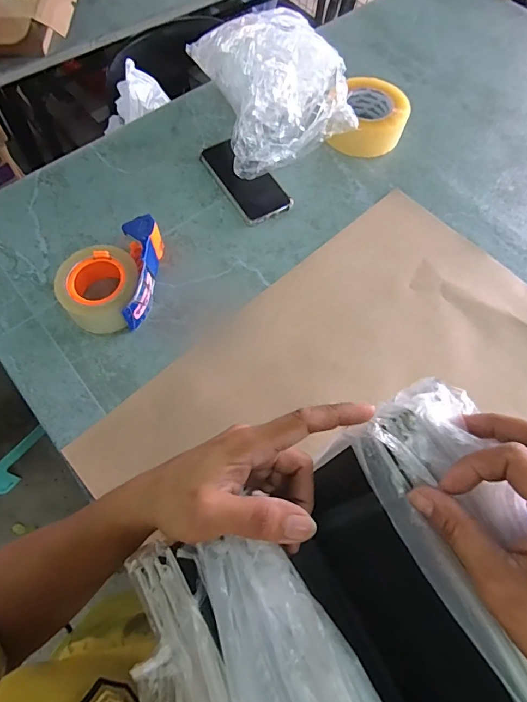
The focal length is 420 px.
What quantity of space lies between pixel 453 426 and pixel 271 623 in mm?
140

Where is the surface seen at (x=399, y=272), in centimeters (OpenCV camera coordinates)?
(19.2, -11.4, 61.3)

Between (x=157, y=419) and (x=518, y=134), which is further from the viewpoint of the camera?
(x=518, y=134)

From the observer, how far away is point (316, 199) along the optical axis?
2.175 ft

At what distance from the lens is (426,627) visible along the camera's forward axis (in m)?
0.326

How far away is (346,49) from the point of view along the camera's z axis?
0.836 metres

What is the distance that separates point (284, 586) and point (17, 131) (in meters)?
1.456

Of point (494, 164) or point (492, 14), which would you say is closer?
point (494, 164)

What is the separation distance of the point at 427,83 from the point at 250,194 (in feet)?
1.457

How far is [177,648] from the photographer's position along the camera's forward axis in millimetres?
209

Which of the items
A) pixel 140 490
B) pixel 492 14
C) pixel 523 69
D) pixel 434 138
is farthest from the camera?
pixel 492 14

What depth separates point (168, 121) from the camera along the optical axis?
72.2 centimetres

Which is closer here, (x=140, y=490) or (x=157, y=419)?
(x=140, y=490)

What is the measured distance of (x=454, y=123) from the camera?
76.3cm

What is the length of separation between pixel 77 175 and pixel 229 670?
2.291 feet

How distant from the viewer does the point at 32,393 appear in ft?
1.660

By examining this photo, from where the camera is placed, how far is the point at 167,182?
2.190ft

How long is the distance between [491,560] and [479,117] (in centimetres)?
81.5

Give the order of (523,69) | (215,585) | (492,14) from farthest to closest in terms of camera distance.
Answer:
(492,14) → (523,69) → (215,585)

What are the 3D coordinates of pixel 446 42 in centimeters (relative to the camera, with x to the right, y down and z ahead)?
(36.8, -63.2, 87.0)

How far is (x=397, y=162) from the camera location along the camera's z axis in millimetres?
713

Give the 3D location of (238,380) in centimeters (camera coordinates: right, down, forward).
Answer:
(-3.4, 3.6, 52.6)
